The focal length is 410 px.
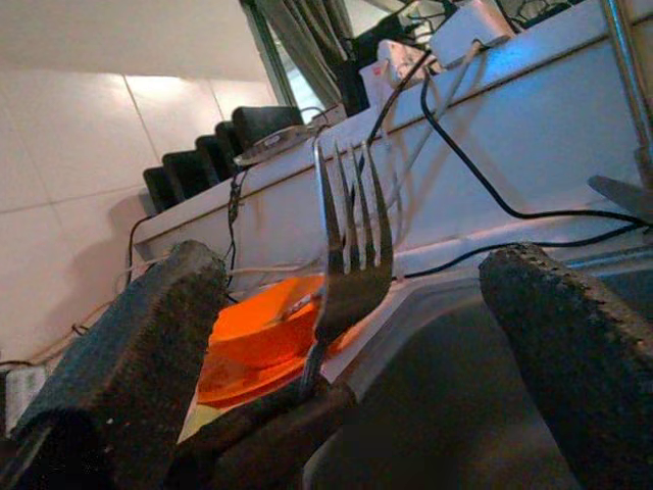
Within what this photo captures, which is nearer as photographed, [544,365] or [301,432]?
[544,365]

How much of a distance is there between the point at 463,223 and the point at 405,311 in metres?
0.15

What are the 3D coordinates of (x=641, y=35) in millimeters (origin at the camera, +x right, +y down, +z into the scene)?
(282, -182, 365)

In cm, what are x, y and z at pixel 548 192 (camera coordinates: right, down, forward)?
(24.7, -5.1, 45.0)

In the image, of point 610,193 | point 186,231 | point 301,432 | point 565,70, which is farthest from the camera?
point 186,231

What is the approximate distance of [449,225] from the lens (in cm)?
53.0

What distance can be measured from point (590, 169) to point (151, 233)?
784 millimetres

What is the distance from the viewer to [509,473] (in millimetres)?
393

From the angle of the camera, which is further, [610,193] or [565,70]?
[565,70]

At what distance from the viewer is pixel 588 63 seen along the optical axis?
1.312 ft

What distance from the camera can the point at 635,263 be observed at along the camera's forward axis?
14.37 inches

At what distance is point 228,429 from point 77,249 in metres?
0.81

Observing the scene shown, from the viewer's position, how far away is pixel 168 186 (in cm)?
87.2

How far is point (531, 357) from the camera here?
3.26 inches

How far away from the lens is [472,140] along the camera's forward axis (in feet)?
1.57

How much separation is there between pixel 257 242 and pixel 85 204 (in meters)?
0.41

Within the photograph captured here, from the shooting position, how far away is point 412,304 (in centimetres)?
46.9
